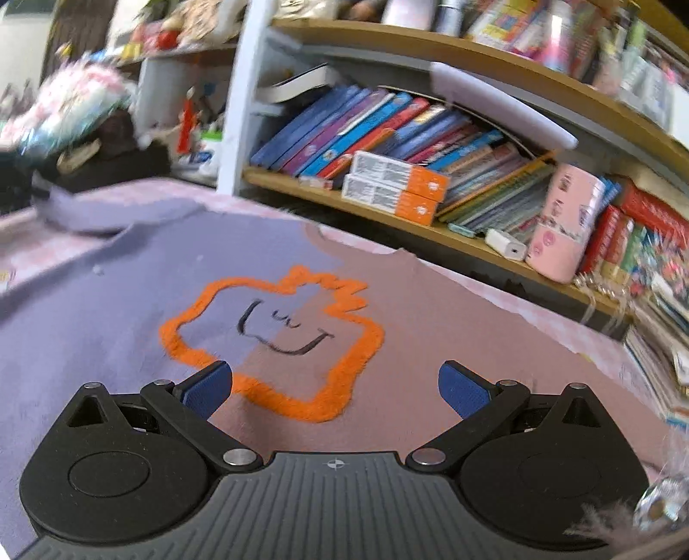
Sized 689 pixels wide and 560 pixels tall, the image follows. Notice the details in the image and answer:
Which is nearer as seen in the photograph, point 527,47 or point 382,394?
point 382,394

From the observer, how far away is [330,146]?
0.53 meters

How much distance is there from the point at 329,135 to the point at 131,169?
1.322 feet

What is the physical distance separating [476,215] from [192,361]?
1.499 feet

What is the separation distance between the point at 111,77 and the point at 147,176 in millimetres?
255

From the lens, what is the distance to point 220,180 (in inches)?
21.10

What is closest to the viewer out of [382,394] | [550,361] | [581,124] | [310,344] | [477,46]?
[382,394]

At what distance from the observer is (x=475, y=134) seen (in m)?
0.42

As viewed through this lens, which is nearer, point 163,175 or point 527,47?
point 527,47

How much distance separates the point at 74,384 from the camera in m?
0.13

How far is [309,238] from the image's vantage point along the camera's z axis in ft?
1.28

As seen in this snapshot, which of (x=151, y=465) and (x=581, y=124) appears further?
(x=581, y=124)

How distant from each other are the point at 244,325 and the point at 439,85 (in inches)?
15.87

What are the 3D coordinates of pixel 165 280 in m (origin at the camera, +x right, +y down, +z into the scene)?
(-0.143, -0.006, 0.247)

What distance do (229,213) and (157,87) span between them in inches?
24.13

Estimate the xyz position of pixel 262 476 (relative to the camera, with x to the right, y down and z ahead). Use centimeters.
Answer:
(-1.3, 3.3, 4.9)

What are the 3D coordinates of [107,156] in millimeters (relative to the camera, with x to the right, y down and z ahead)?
(-451, -260, 483)

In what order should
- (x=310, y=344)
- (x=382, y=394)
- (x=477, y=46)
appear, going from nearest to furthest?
1. (x=382, y=394)
2. (x=310, y=344)
3. (x=477, y=46)

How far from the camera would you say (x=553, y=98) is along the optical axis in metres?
0.36

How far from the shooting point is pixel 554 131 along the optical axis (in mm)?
303

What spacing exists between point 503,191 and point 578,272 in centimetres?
18.9

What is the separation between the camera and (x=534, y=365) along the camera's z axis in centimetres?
25.6

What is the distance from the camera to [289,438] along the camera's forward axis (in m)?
0.14
